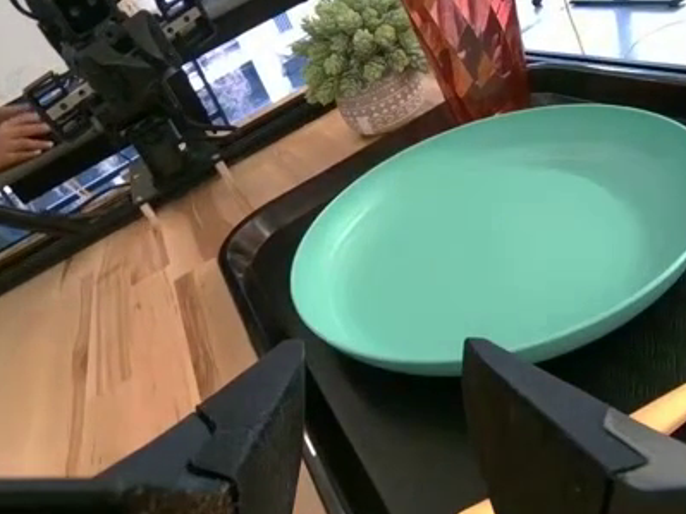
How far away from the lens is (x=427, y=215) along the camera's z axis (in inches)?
16.75

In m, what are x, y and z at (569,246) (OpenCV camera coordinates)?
(0.136, -0.006, 0.334)

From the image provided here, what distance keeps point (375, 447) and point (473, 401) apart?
0.19 m

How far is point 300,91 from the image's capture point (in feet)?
2.67

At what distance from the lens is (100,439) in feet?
1.24

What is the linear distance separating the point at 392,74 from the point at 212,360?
33.1 centimetres

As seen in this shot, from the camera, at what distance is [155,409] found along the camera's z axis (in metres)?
0.38

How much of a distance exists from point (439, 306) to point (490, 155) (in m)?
0.16

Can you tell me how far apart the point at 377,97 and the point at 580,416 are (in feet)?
1.73

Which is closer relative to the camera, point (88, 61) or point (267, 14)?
point (88, 61)

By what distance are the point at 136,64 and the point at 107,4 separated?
0.253 feet

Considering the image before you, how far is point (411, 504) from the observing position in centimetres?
24.4

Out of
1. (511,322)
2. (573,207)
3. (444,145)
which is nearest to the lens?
(511,322)

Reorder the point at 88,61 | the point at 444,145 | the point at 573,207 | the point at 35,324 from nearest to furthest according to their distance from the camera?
the point at 573,207, the point at 444,145, the point at 88,61, the point at 35,324

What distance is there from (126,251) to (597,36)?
2913mm

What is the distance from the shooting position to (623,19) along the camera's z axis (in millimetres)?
2893

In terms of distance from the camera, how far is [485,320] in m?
0.31

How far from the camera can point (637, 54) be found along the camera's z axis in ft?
8.23

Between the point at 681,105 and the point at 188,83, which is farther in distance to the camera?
the point at 188,83

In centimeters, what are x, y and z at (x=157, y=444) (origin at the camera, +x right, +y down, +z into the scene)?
(-2.2, 2.2, 6.5)

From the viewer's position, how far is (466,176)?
1.442ft

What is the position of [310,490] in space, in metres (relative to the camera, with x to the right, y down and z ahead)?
(-0.016, 0.116, 0.273)

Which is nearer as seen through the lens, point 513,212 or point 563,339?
point 563,339
